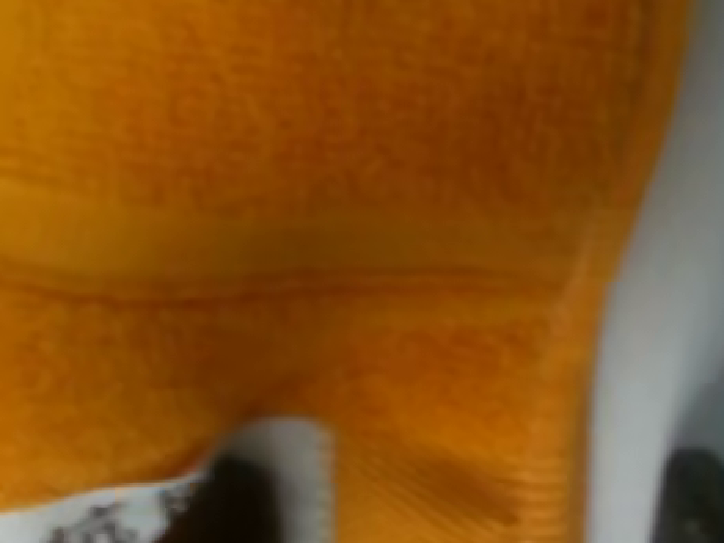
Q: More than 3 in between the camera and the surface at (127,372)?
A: Yes.
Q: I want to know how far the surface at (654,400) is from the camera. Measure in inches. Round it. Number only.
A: 5
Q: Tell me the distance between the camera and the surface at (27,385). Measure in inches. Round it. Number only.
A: 5
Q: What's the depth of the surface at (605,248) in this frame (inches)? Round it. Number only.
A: 4
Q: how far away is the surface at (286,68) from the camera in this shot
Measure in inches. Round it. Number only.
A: 4
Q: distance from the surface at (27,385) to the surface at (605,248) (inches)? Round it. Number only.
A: 3
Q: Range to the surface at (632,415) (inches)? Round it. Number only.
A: 5
